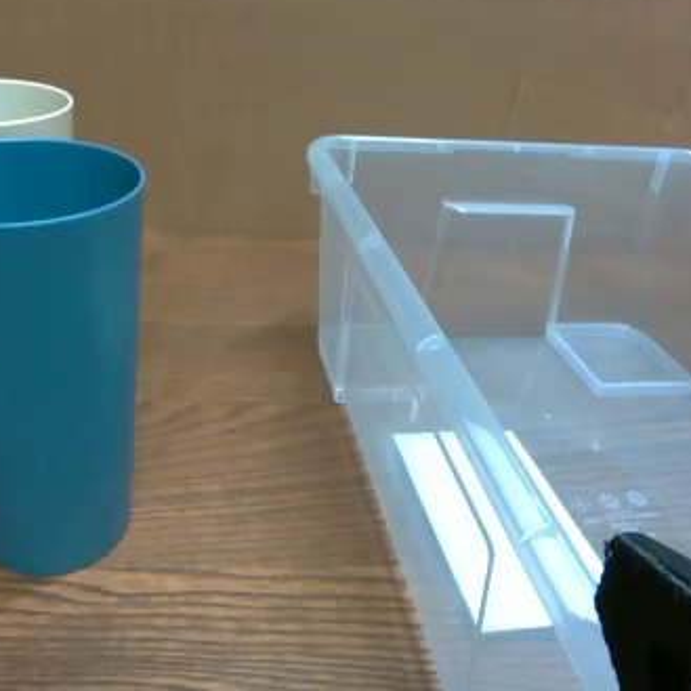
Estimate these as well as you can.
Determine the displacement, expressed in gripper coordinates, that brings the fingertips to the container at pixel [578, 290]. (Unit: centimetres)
Move 21 centimetres right, 11 centimetres down and 35 centimetres forward.

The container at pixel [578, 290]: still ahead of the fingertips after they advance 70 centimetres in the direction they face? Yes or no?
No

